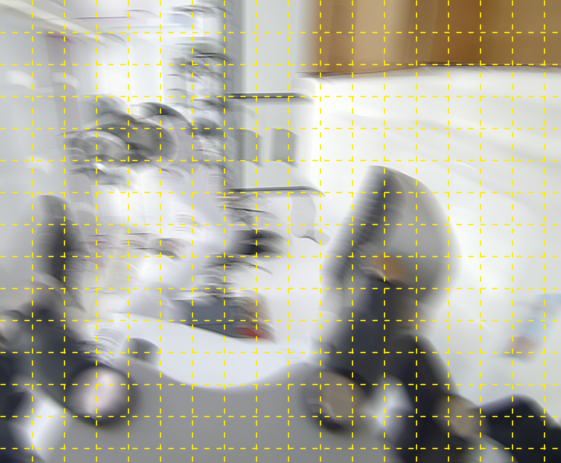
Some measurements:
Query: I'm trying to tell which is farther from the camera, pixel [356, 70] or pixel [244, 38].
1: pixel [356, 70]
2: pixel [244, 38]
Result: 2: pixel [244, 38]
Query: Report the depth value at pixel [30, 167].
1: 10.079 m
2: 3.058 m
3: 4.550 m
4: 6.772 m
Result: 3: 4.550 m
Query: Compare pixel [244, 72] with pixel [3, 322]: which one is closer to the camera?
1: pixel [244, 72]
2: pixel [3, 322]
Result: 2: pixel [3, 322]
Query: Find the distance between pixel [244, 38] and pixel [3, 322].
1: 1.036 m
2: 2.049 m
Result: 1: 1.036 m
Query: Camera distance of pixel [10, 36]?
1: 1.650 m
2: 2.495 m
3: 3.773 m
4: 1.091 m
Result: 3: 3.773 m
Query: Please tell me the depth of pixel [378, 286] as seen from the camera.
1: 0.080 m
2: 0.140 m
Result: 1: 0.080 m
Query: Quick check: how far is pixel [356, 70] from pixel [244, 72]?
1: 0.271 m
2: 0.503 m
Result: 2: 0.503 m
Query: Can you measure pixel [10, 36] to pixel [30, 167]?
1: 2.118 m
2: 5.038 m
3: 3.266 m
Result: 1: 2.118 m
